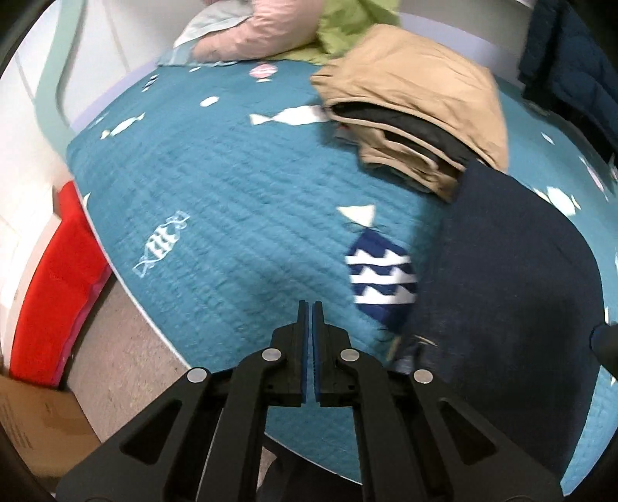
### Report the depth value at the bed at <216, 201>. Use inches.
10.7 inches

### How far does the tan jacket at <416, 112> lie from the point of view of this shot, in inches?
8.0 inches

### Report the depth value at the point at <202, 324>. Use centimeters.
20.4 centimeters

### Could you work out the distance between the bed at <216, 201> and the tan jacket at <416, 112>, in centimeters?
25.2 centimeters

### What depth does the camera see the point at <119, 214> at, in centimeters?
28.3 centimeters

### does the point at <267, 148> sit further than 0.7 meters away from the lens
nope

